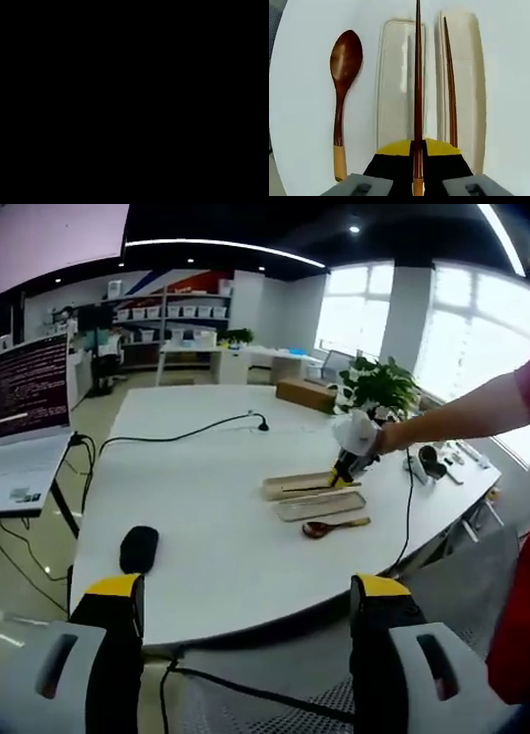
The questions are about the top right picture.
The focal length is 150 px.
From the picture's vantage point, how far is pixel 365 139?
170 millimetres

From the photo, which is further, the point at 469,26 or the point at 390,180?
the point at 469,26

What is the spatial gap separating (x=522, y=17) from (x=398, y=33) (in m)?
0.240

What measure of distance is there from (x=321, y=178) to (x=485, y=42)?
0.987 feet

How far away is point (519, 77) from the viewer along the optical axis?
17.7 centimetres

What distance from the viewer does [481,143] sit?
0.154m

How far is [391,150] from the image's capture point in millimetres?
96

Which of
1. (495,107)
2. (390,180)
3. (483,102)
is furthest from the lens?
(495,107)

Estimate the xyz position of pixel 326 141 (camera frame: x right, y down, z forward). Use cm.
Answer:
(-9.3, 5.8, 16.9)

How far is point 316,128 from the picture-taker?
6.65 inches

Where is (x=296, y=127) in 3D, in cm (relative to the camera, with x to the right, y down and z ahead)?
(-14.1, 4.6, 16.8)

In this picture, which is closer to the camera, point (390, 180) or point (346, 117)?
point (390, 180)

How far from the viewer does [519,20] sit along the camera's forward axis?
7.05 inches

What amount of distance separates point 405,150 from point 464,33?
0.491 feet

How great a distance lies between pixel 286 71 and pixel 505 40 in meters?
0.331

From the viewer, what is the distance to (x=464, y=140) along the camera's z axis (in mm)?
160

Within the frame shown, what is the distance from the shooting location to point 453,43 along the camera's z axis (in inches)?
6.32

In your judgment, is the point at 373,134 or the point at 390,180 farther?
the point at 373,134

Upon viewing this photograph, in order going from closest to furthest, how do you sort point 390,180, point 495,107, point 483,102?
point 390,180 → point 483,102 → point 495,107

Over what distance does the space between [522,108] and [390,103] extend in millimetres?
201

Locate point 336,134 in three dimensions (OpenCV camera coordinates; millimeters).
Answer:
(-75, 45, 164)

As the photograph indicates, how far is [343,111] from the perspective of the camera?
0.170 m

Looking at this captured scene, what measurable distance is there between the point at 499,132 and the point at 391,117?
5.98 inches
